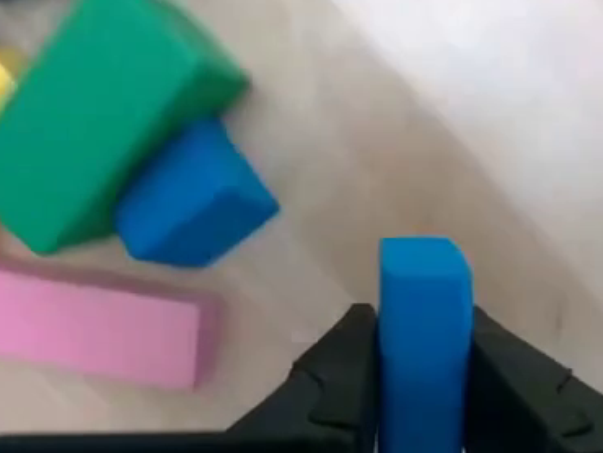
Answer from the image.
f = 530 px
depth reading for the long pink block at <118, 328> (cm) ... 13.7
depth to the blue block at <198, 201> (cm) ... 12.0
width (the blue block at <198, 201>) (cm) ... 3.5
